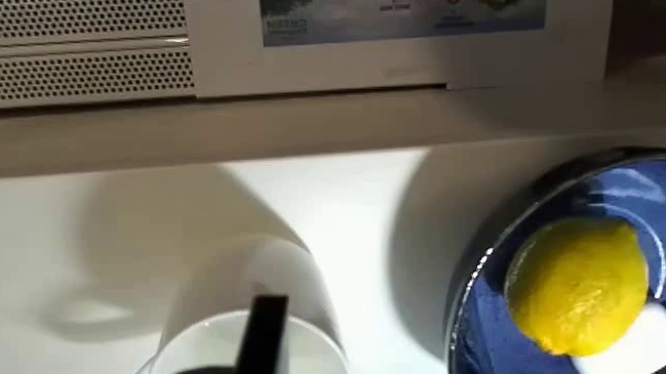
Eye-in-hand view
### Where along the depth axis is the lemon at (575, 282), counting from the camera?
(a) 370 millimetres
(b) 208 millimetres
a

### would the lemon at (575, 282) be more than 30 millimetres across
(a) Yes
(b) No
a

